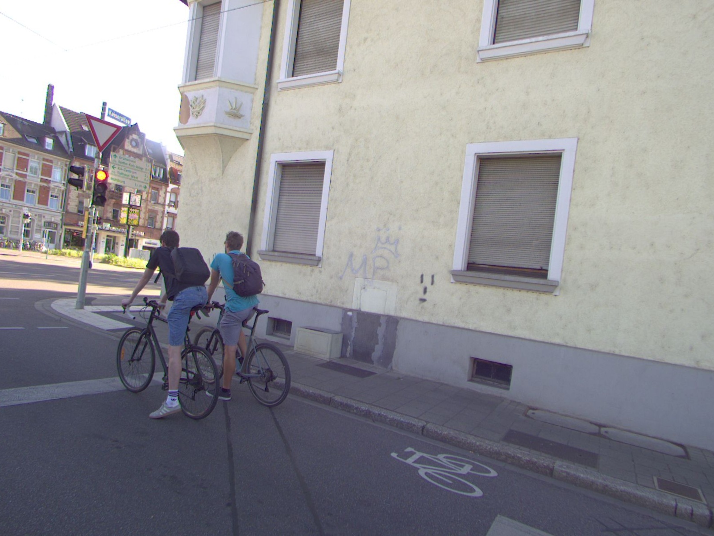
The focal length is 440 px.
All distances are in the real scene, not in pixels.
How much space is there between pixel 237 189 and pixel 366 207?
10.5 ft

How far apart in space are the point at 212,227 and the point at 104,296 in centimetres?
565

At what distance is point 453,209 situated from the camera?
695cm

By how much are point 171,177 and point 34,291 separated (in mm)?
59511

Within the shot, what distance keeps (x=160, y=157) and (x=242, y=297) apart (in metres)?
71.2

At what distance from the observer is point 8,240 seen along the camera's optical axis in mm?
48959

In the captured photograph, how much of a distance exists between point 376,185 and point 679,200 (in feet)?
13.9

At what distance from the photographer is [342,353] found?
764cm

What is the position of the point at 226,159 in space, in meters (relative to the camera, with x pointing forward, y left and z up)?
(9.51, 2.82, 2.24)

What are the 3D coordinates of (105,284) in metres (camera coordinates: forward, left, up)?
(17.36, 10.06, -0.65)

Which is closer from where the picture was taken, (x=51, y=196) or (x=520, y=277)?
(x=520, y=277)

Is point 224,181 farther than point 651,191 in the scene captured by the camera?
Yes

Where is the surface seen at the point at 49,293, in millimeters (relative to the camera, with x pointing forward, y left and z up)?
(12344, 8757, -708)

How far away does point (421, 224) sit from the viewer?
721 cm

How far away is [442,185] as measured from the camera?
23.2ft

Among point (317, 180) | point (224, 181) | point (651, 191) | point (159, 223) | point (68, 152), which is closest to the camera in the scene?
point (651, 191)

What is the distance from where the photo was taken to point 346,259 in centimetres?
788

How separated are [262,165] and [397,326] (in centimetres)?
431

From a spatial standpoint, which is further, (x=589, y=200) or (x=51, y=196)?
(x=51, y=196)

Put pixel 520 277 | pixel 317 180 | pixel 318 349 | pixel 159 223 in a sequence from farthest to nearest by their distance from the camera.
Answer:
pixel 159 223
pixel 317 180
pixel 318 349
pixel 520 277

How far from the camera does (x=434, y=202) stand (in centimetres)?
712

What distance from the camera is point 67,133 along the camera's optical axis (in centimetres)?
5492

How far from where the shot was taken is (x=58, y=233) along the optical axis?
5356cm
